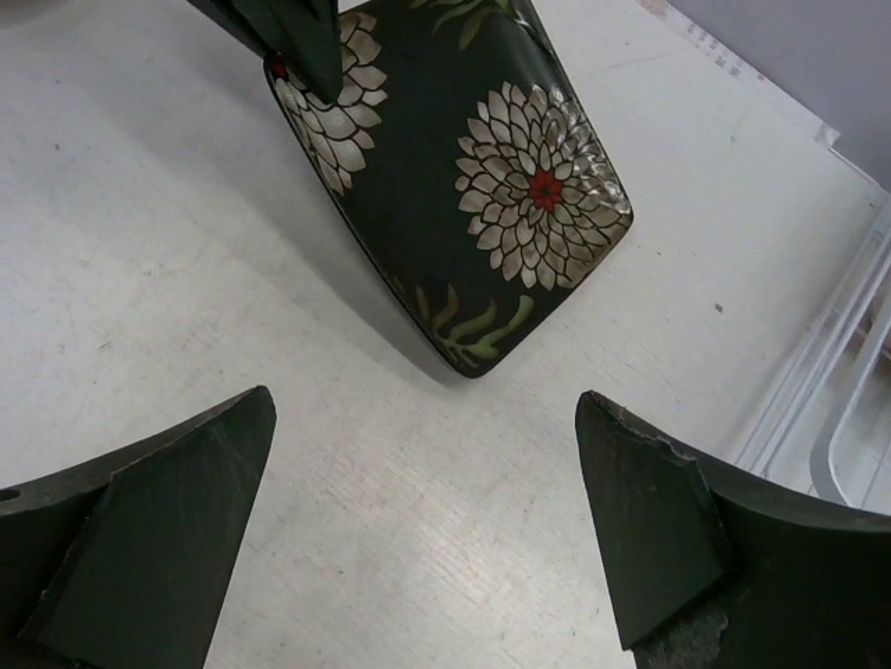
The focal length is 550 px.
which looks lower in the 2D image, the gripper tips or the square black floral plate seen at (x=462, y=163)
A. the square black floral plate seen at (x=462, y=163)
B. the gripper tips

B

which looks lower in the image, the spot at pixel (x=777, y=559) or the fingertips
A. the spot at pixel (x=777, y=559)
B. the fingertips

A

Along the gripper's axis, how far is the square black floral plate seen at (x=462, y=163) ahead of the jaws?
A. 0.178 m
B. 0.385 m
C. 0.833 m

A

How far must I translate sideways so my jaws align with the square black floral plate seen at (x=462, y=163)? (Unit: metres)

right 0.014 m

